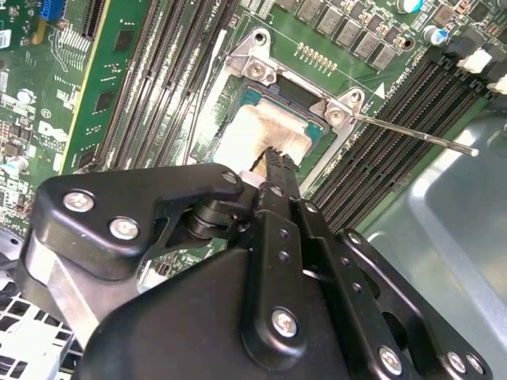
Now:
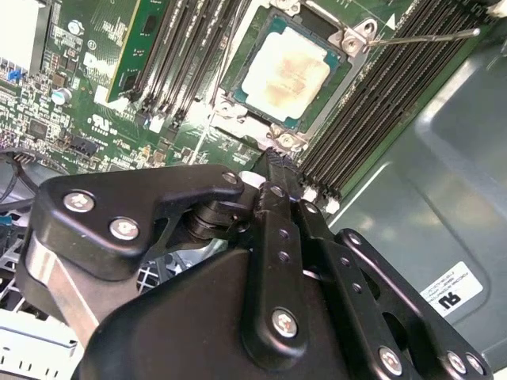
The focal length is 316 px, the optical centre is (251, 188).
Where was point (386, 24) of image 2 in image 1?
[374, 92]
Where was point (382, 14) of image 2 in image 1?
[370, 83]
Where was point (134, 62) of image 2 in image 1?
[88, 140]
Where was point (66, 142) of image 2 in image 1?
[26, 208]
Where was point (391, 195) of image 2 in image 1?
hidden
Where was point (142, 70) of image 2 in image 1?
[101, 142]
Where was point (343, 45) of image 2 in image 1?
[326, 116]
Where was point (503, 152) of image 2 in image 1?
[506, 259]
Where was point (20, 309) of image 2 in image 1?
out of view
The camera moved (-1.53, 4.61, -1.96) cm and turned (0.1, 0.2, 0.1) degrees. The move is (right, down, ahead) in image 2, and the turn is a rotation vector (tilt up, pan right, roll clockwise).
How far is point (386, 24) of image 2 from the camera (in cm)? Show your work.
Match in image 1: (374, 92)
Lens distortion: small
Corrected for the turn = (374, 92) rotated by (-0.1, -0.2, -0.1) degrees = (373, 93)
Disparity in y = 93 - 24 = 69 px
Pixels from centre = 93 - 188 = -95 px
Depth = (focal length × move down - pixels from centre × move ahead) / disparity = (316 × 4.61 - (-95) × (-1.96)) / 69 = (1456.76 - 186.2) / 69 = 1270.56 / 69 = 18.4 cm
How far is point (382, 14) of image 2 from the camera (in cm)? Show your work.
Match in image 1: (370, 83)
Lens distortion: small
Corrected for the turn = (370, 83) rotated by (-0.1, -0.2, -0.1) degrees = (368, 84)
Disparity in y = 84 - 14 = 70 px
Pixels from centre = 84 - 188 = -104 px
Depth = (focal length × move down - pixels from centre × move ahead) / disparity = (316 × 4.61 - (-104) × (-1.96)) / 70 = (1456.76 - 203.84) / 70 = 1252.92 / 70 = 17.9 cm
